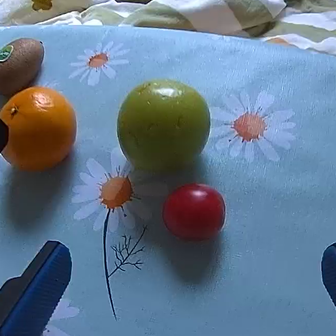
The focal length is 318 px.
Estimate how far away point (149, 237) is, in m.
0.180
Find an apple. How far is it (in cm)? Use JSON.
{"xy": [163, 125], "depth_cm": 16.4}
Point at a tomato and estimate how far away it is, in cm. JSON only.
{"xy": [194, 211], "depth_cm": 16.0}
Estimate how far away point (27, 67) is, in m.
0.246
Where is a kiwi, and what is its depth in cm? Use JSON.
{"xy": [15, 65], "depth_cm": 23.7}
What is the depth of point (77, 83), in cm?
25.4
